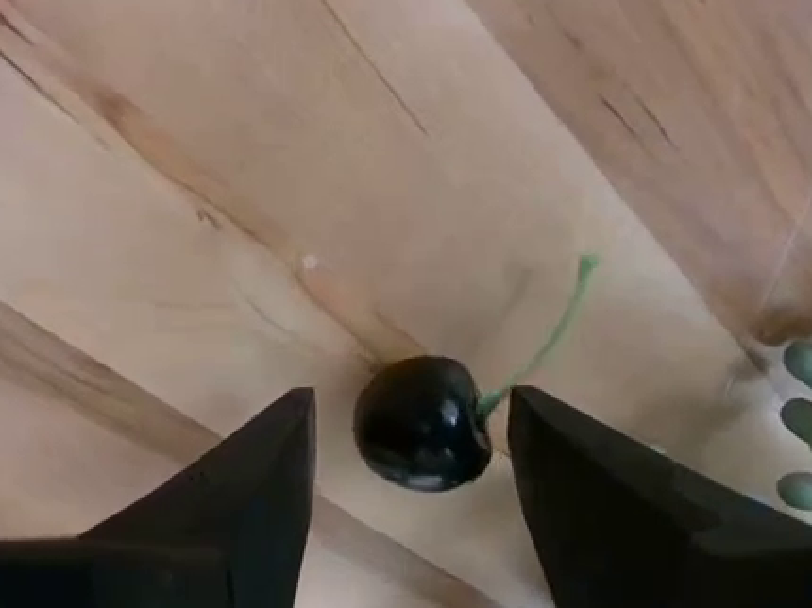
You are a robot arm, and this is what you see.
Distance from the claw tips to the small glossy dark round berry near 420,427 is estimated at 0.2 inches.
